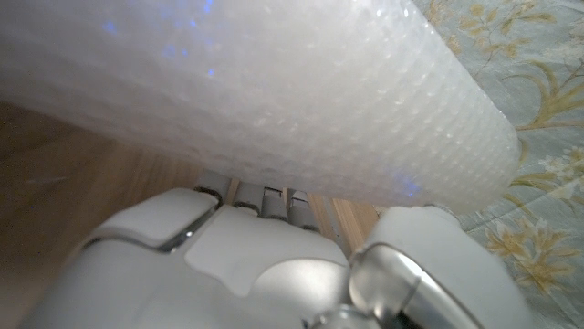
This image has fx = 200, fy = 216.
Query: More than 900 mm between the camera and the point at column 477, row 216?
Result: No
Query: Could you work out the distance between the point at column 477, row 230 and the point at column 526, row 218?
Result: Approx. 68 mm
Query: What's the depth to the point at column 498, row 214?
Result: Approx. 366 mm
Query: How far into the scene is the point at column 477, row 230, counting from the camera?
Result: Approx. 378 mm
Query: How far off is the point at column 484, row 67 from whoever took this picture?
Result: Approx. 434 mm
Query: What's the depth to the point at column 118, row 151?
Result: Approx. 128 mm
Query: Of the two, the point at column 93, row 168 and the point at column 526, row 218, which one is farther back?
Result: The point at column 526, row 218
